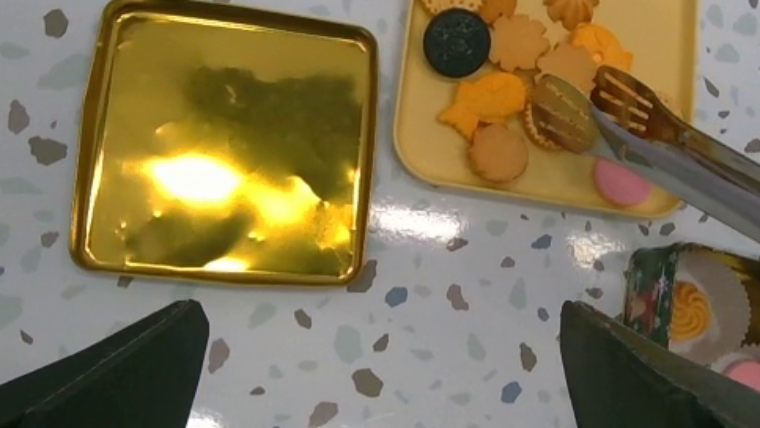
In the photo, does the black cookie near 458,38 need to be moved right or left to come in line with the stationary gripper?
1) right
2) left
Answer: 2)
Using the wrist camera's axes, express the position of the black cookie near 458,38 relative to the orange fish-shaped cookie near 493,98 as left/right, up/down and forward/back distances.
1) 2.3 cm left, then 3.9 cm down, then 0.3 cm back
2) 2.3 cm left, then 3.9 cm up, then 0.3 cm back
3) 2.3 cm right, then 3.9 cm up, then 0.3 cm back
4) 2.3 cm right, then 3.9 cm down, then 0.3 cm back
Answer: 2)
